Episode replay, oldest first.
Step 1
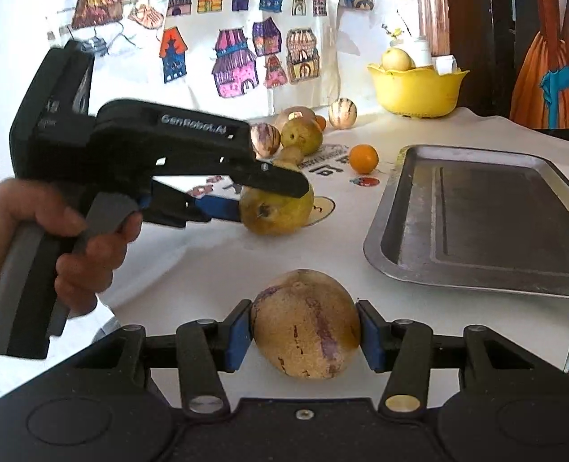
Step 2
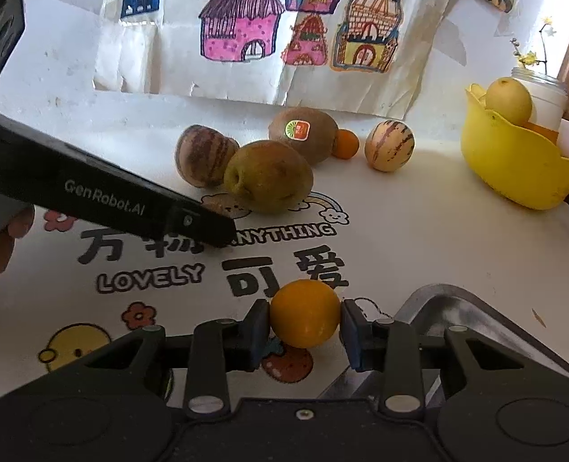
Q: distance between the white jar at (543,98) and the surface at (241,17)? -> 33.9 cm
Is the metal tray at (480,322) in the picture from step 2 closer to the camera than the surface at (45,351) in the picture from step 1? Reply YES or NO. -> NO
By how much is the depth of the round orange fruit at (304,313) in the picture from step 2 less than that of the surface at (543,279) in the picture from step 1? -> 2.8 cm
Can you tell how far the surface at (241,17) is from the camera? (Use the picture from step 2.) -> 26.8 cm
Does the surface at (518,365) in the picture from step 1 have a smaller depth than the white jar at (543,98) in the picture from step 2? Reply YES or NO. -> YES
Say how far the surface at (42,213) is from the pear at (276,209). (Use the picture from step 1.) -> 15.4 cm
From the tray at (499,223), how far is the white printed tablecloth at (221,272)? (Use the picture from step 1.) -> 22.4 cm
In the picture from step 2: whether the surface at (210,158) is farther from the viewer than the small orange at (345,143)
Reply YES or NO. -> NO
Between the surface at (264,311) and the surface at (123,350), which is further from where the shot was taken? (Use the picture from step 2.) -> the surface at (264,311)
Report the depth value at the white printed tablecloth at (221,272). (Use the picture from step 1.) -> 22.5 cm
